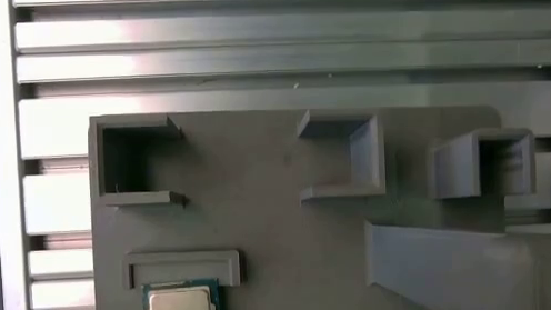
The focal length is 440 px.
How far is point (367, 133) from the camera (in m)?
0.200
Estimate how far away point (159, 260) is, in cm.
21.8
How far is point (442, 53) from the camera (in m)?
0.238
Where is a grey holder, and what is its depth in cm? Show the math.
Location: (508, 176)
Opposite edges: (429, 166), (533, 160)
Span in pixels = √((533 − 429)² + (166 − 160)²) = 104 px
True span ≈ 4.8 cm
Distance = focal length × true span / span in pixels = 440 × 4.8 / 104 = 20.3 cm
